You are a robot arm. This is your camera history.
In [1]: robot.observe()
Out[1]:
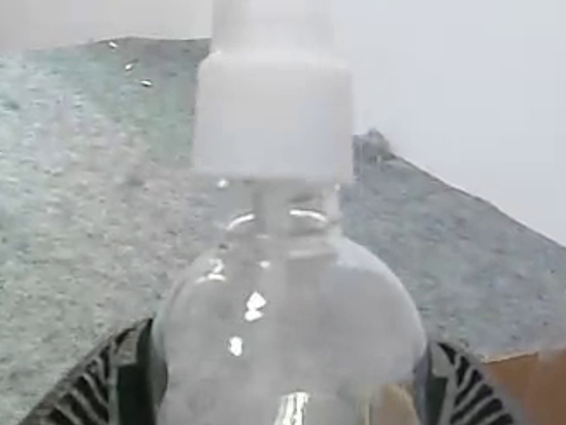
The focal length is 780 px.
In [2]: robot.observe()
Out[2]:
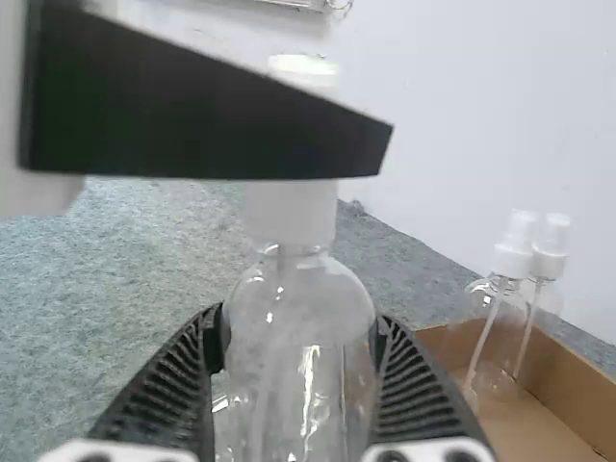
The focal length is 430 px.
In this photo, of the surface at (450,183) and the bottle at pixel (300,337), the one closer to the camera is the bottle at pixel (300,337).
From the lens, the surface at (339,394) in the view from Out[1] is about 112 mm away.
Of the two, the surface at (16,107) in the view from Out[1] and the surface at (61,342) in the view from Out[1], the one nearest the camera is the surface at (61,342) in the view from Out[1].
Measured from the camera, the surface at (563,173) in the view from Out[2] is 462 mm away.
